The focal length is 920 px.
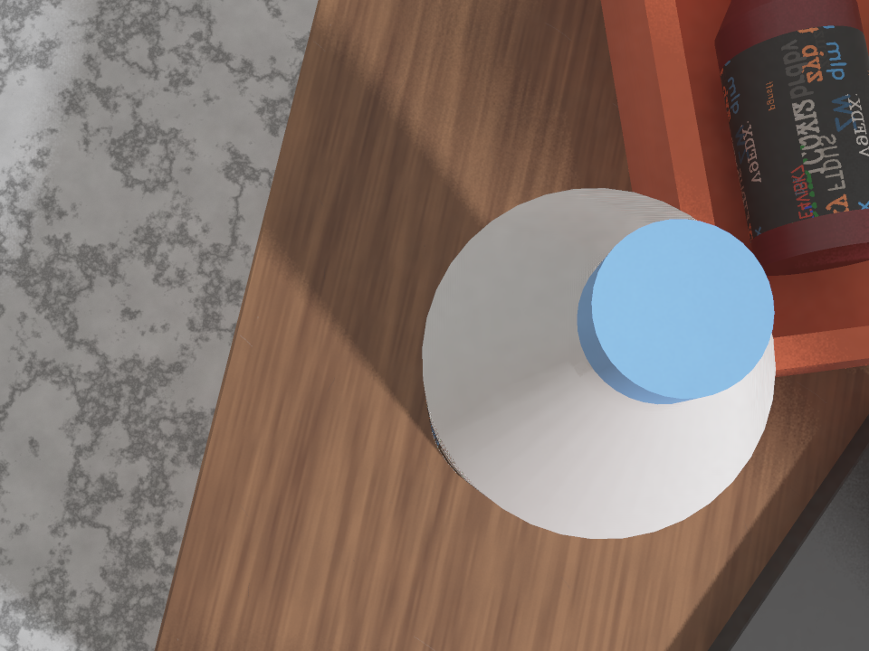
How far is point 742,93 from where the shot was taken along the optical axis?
0.432 m

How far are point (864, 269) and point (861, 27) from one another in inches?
4.67

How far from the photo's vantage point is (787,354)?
38.7 centimetres

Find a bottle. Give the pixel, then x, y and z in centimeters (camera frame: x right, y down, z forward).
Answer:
(600,363), at (2.8, 0.6, 15.7)

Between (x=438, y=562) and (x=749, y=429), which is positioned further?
(x=438, y=562)

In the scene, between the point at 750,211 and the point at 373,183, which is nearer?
the point at 750,211

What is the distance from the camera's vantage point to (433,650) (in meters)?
0.442

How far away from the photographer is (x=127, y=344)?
1072 mm

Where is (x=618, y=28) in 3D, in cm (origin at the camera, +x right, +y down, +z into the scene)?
(9.2, -14.9, 46.0)

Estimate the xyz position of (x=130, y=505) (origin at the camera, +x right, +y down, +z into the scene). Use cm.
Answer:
(-34.6, 20.6, 104.6)

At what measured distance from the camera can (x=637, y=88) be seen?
439mm

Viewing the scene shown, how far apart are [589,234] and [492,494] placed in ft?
0.225

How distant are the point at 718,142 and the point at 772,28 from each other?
0.069 m

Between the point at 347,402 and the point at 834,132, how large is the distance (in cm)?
25.9

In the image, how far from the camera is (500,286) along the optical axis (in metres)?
0.204

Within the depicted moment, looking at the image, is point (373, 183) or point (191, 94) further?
point (191, 94)

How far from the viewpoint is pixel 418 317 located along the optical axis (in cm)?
46.5

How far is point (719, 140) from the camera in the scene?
47.5cm
